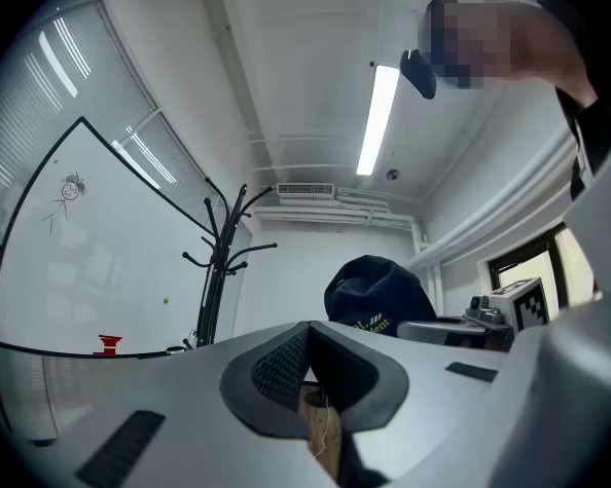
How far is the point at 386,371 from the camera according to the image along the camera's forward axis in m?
0.044

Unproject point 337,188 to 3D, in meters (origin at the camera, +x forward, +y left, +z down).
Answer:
(2.634, -0.571, -0.992)

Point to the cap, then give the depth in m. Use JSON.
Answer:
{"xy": [379, 291], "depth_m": 0.166}

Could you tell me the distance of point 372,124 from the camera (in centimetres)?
120.9

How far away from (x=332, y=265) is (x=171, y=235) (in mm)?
2322

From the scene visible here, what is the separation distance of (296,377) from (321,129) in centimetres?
251.9

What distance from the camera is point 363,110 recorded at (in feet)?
5.092

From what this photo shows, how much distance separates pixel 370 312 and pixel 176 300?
3.821 feet

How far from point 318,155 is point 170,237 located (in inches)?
91.20

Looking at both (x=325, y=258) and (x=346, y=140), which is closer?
(x=346, y=140)

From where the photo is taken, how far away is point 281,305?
2.434 m

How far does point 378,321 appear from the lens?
0.161m

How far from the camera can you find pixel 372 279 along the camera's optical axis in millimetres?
208

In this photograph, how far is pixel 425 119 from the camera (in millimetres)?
1394

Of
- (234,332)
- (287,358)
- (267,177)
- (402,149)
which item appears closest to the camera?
(287,358)

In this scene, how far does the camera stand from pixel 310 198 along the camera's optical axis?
8.307 feet

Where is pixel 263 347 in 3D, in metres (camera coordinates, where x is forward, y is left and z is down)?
(0.068, 0.021, 0.052)

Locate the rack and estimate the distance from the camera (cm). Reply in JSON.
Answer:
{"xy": [219, 276], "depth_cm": 50.6}
